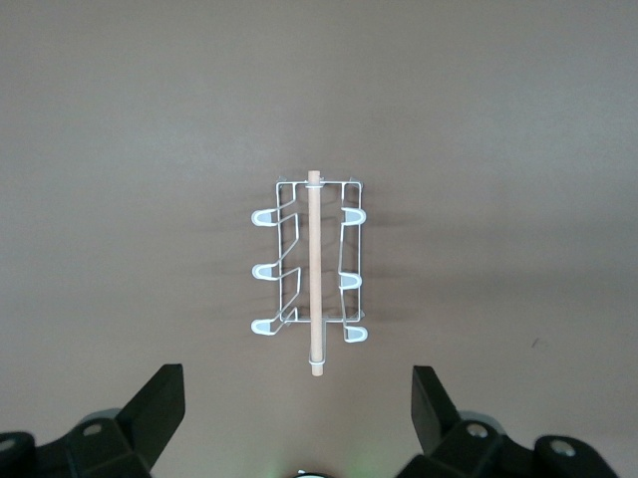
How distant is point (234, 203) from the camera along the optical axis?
62.4 cm

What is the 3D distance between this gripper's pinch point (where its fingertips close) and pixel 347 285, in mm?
313

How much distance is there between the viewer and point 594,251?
61.8cm

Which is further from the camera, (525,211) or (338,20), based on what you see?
(525,211)

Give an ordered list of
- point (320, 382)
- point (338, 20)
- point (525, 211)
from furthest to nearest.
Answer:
1. point (320, 382)
2. point (525, 211)
3. point (338, 20)

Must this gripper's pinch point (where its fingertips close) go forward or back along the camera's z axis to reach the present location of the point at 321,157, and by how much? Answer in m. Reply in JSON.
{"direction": "forward", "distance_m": 0.443}

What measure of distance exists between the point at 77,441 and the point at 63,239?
65.3cm

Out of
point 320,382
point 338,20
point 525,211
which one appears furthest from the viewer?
point 320,382

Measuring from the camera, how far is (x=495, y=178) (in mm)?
604

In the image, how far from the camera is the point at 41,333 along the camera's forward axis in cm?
67.0

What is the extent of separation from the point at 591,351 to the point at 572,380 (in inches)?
2.38

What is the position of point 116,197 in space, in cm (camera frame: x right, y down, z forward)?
(-33.7, -7.5, 62.8)

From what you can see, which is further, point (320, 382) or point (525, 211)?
point (320, 382)

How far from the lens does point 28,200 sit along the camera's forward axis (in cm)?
63.2

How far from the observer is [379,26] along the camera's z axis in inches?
22.58

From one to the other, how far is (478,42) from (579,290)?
1.399 ft

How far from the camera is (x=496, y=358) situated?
2.138 ft

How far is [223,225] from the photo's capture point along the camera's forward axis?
0.630m

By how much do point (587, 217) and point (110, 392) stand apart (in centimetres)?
86.2

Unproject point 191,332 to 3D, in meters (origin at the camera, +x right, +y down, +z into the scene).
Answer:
(-0.223, 0.153, 0.661)

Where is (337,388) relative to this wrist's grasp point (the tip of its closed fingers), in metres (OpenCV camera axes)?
(0.037, 0.191, 0.506)

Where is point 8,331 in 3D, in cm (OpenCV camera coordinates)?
(-54.9, 15.4, 67.0)

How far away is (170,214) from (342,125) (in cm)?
31.1

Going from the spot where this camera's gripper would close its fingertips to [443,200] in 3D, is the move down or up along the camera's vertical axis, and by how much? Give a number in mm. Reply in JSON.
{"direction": "up", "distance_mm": 130}

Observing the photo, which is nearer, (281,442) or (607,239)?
(607,239)

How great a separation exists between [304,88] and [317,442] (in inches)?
23.77

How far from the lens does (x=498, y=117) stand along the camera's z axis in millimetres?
589
